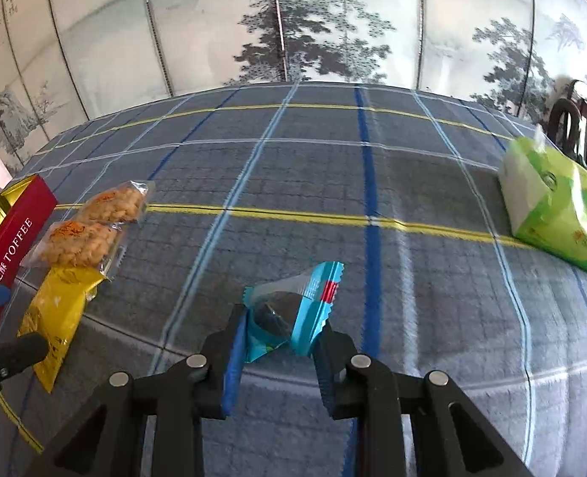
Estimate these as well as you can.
Query: Of the blue packet at pixel <295, 310> and the point at <298, 42>, which lies nearer to the camera?
Result: The blue packet at pixel <295, 310>
Query: Which is closest to the camera between the point at <100, 254> and the point at <287, 74>?
Result: The point at <100, 254>
Query: Depth of the point at <267, 328> from the viewer? I need it in centimetres.
Result: 10.4 centimetres
Query: Quick one: the point at <280, 313> or the point at <362, 188>, which is farther out from the camera?
Result: The point at <362, 188>
Query: What's the distance from my viewpoint to the point at <236, 461>? I need it in centimetres.
Result: 8.1 centimetres
Query: How far is it from the point at <100, 254> over to the blue packet at pixel <295, 310>? I need it in centimetres.
Result: 14.6 centimetres
